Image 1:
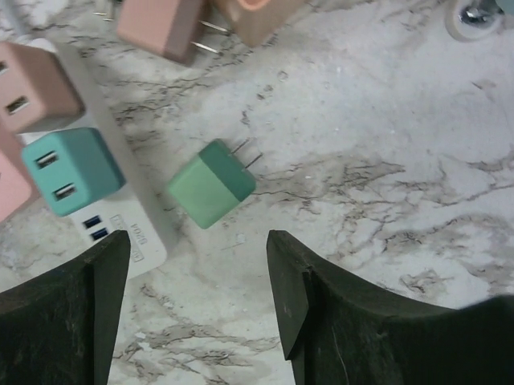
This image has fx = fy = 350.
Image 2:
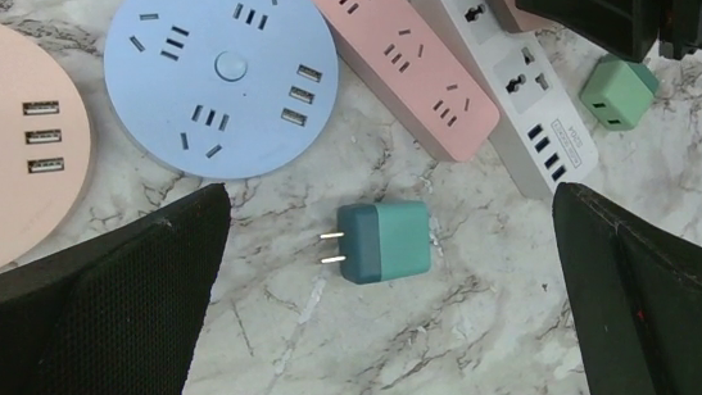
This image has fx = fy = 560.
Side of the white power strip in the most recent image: right.
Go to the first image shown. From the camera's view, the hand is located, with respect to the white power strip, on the right.
